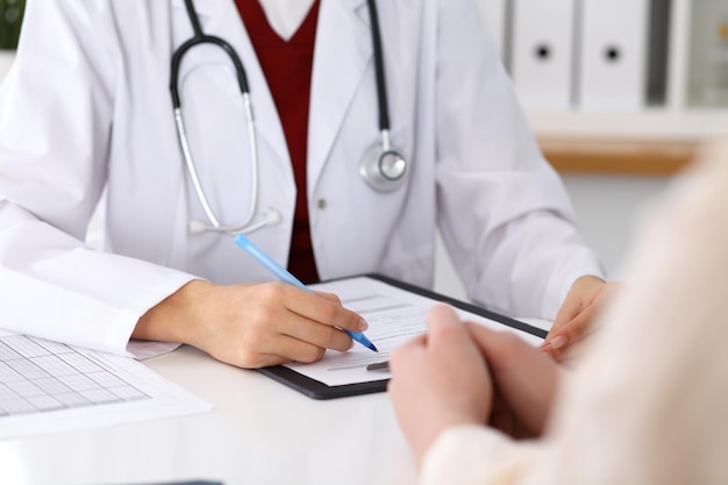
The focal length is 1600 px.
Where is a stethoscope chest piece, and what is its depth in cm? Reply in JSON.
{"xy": [383, 169], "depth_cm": 169.7}
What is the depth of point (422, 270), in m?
1.812
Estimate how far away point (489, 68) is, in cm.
180.4
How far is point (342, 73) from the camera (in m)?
1.708
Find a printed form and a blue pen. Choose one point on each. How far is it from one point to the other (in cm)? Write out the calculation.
Printed form: at (383, 328), depth ~ 141.6 cm
Blue pen: at (290, 279), depth ~ 135.3 cm
Gap across the image ~ 9.1 cm
Depth gap = 141.6 - 135.3 = 6.3 cm
Straight-line distance = sqrt(gap across the image**2 + depth gap**2) = sqrt(9.1**2 + 6.3**2) = 11.1 cm
